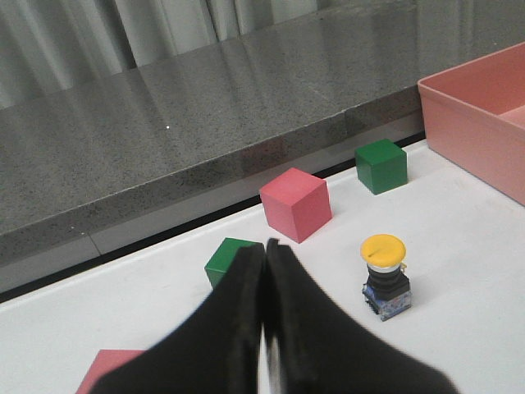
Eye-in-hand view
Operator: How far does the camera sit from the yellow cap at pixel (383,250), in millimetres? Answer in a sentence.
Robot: The yellow cap at pixel (383,250) sits 349 mm from the camera.
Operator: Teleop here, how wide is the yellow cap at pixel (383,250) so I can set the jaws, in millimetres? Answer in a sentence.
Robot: The span of the yellow cap at pixel (383,250) from edge to edge is 37 mm.
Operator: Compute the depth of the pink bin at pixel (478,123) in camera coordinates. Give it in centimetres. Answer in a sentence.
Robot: Seen from the camera, the pink bin at pixel (478,123) lies at a depth of 46.3 cm.
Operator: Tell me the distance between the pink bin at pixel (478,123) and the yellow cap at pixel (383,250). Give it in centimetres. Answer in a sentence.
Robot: The distance separating the pink bin at pixel (478,123) and the yellow cap at pixel (383,250) is roughly 22.1 cm.
